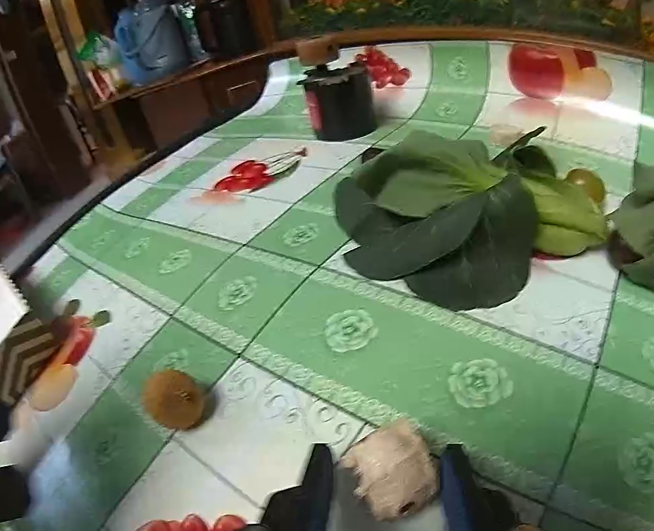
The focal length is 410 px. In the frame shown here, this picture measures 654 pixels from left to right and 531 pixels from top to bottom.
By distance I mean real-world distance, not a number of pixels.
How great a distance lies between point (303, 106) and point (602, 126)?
308 millimetres

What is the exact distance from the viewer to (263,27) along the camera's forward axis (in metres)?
1.190

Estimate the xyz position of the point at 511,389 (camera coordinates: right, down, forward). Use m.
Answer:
(0.066, 0.043, 0.131)

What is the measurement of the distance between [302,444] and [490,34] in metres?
1.022

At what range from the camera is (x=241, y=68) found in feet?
4.139

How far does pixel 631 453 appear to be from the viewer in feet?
0.323

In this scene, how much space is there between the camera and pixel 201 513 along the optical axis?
0.122m

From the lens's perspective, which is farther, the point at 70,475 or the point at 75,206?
the point at 75,206

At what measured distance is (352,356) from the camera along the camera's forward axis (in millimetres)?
160

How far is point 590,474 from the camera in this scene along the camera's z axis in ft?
0.323

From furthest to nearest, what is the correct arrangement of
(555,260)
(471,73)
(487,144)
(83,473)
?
(471,73), (487,144), (555,260), (83,473)

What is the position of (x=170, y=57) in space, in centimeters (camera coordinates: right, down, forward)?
(-59.6, -80.4, 133.3)

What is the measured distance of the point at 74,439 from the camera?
16.3cm

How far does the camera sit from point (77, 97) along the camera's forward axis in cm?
184.2

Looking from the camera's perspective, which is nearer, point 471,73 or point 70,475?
point 70,475

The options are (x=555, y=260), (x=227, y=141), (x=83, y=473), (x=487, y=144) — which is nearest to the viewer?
(x=83, y=473)

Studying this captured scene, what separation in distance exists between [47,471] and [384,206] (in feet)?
0.703

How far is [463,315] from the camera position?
16.3cm

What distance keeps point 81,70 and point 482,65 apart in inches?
82.10

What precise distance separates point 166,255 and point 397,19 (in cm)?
104.5

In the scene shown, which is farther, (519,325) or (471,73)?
(471,73)

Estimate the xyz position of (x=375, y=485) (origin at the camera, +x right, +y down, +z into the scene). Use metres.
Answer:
(0.012, 0.059, 0.100)

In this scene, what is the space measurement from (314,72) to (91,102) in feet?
6.293
